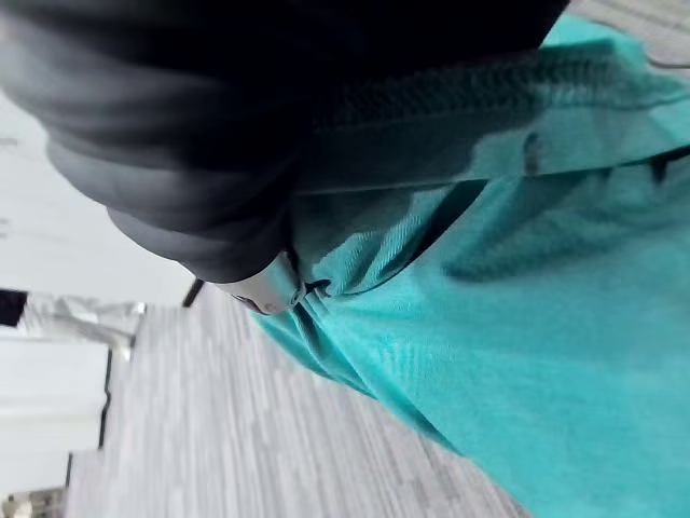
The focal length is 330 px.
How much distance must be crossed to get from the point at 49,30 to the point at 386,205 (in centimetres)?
6.3

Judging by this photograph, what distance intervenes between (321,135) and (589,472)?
0.343 ft

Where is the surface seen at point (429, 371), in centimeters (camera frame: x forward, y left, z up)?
(8.5, -2.4, -2.6)

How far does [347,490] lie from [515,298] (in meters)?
1.013

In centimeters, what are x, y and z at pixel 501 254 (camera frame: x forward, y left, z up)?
(8.6, -4.4, 0.5)

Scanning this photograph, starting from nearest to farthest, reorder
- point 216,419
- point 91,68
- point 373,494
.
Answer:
1. point 91,68
2. point 373,494
3. point 216,419

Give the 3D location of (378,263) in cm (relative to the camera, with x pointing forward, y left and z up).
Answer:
(8.1, -1.1, 0.2)

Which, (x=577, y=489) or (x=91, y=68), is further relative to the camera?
(x=577, y=489)

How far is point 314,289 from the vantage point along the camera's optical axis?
9.2 cm

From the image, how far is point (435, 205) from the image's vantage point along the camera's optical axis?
0.080 meters

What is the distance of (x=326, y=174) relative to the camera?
72mm

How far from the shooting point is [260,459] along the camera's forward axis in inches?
49.41

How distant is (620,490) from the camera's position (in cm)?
7.9

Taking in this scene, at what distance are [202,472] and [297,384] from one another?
2.861ft

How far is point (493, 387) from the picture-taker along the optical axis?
0.258 feet

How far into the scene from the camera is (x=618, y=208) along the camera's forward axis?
80 mm

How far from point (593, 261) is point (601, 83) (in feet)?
0.135

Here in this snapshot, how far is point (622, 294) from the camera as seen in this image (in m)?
0.079

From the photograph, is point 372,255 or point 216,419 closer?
point 372,255

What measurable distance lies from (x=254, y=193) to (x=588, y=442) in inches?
3.92

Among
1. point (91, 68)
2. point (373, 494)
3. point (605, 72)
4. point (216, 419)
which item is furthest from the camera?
point (216, 419)

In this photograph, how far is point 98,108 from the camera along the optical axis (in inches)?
1.91

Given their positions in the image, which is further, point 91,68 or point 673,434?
point 673,434
